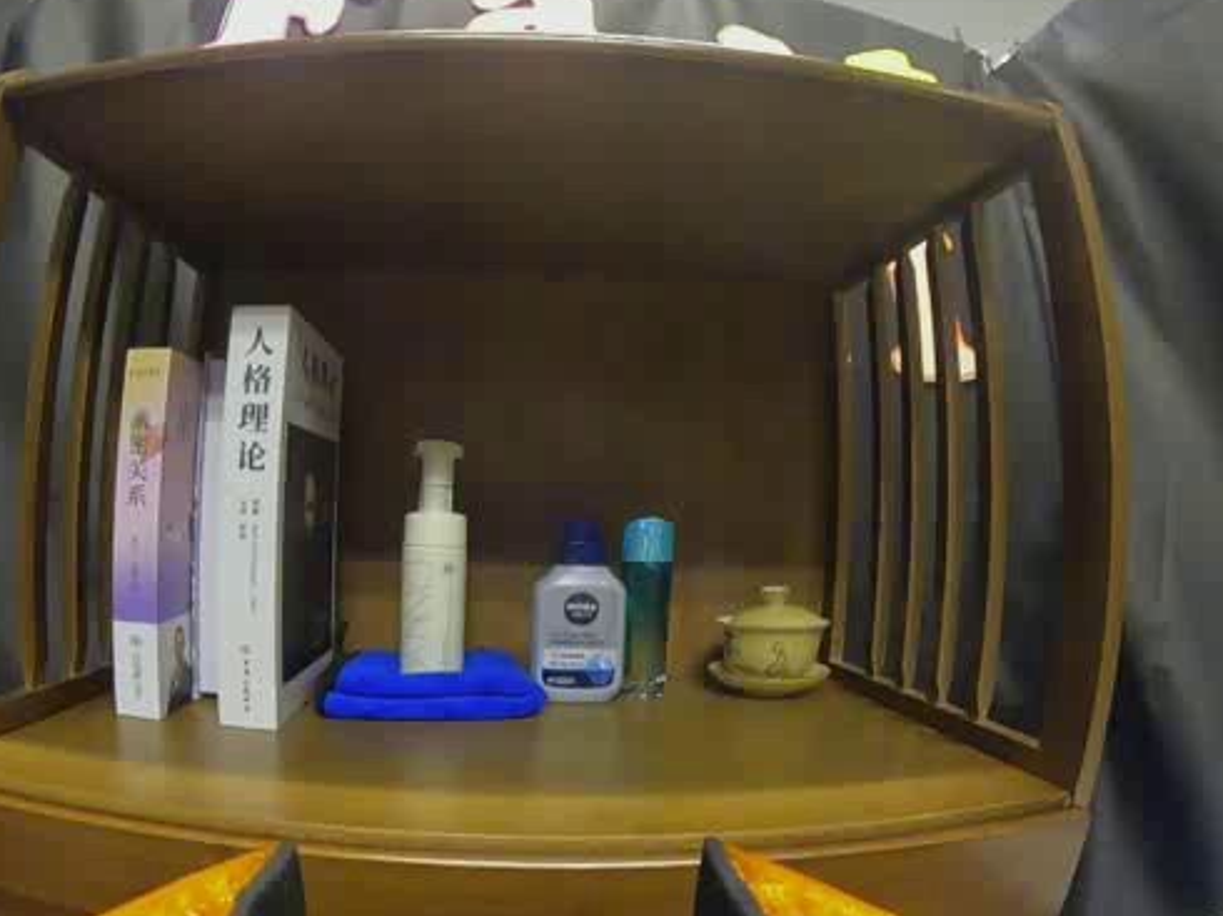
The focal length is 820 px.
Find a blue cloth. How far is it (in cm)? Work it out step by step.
Location: (487, 692)
Opposite edges: (335, 683), (535, 683)
Apparent span = 535 − 335 = 200 px
Actual span ≈ 12.2 cm
Distance from the camera = focal length × actual span ÷ apparent span = 820 × 12.2 ÷ 200 = 50.0 cm
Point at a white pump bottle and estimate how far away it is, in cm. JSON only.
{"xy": [433, 530], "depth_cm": 55.2}
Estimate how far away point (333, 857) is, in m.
0.287
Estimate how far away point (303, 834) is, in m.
0.298
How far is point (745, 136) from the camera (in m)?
0.384
